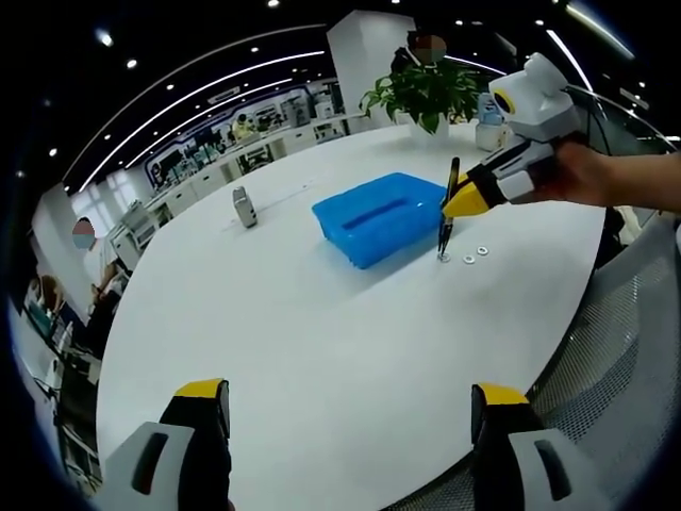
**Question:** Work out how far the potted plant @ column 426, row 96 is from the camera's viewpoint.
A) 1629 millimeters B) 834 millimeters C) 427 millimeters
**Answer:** C

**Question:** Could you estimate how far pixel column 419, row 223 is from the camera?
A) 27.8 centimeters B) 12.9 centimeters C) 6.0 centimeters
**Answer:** A

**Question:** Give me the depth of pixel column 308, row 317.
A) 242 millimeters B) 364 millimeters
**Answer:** A

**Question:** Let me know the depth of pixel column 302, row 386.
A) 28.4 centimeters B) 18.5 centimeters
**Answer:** B

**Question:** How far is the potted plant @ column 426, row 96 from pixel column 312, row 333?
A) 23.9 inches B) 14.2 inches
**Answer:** A

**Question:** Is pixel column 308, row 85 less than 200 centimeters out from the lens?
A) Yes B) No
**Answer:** B

